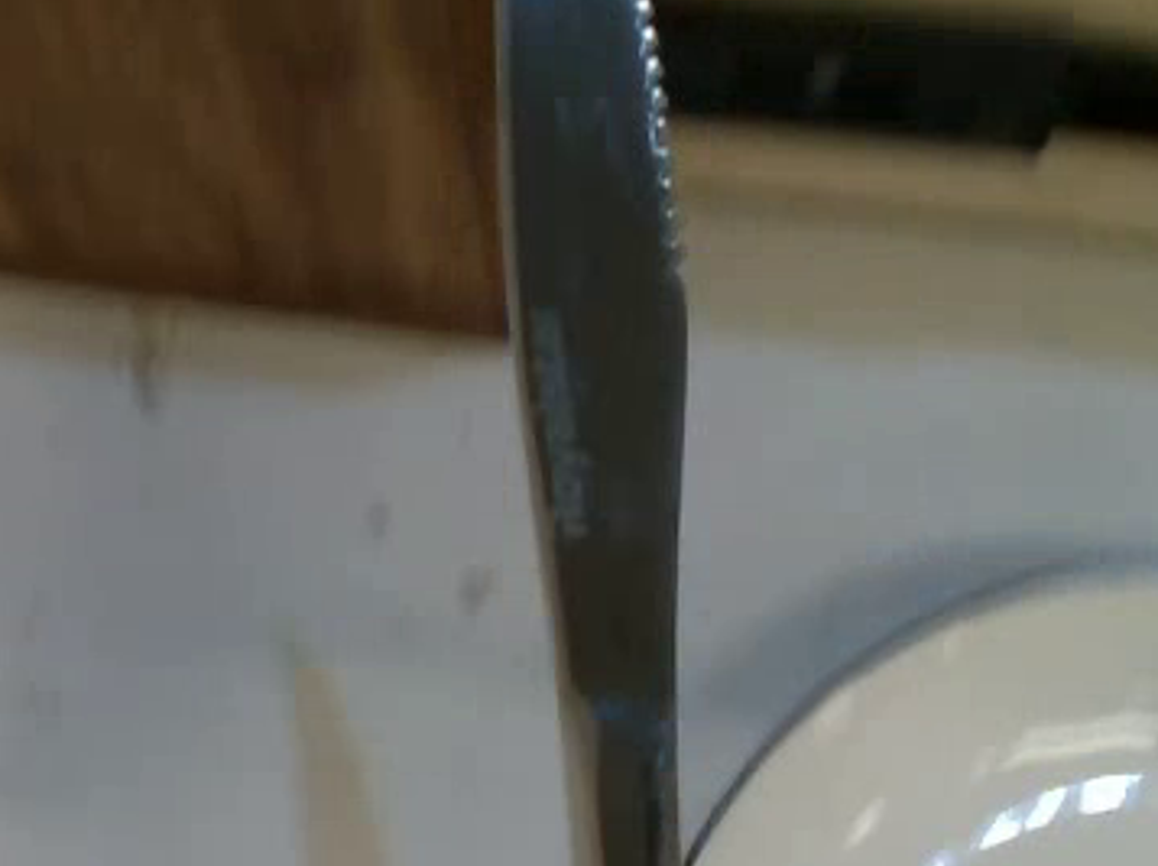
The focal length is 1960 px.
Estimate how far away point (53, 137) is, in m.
0.407
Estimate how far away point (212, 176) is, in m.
0.403
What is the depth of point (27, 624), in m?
0.424
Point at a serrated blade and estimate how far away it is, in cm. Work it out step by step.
Position in the image: (572, 368)
Endpoints: (536, 447), (678, 437)
Apparent size = sqrt((678 - 536)^2 + (447 - 437)^2) = 142 px
True size: about 1.1 cm
Distance = focal length * true size / apparent size = 1960 * 1.1 / 142 = 15.2 cm
